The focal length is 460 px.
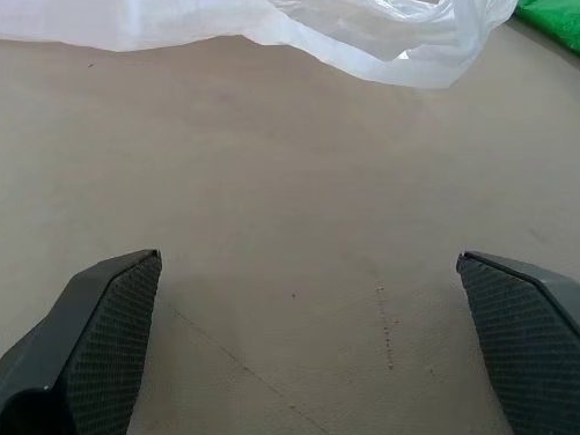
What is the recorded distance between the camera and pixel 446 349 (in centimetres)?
10.0

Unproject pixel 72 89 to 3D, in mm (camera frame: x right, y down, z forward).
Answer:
(-70, -41, 144)

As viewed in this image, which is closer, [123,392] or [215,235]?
[123,392]

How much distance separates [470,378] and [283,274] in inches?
1.81

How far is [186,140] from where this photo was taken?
0.134m

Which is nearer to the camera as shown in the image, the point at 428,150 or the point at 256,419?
the point at 256,419

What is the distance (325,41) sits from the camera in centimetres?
14.3

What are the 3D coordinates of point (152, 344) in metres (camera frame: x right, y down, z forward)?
(-0.029, 0.027, 0.094)

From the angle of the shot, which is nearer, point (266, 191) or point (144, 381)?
point (144, 381)

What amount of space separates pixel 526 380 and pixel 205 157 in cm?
9.4

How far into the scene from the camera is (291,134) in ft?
0.458

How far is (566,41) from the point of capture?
0.642 feet

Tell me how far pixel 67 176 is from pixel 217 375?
0.230 feet

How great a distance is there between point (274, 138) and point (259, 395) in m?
0.076

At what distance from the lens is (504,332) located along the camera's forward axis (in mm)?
84

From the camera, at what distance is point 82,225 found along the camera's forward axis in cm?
11.2

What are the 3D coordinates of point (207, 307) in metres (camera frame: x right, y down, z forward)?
(-0.018, 0.020, 0.101)

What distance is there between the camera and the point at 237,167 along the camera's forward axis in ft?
0.425

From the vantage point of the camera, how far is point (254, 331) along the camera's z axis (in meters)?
0.098

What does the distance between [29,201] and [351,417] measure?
0.310ft

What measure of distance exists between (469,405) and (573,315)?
3.3cm
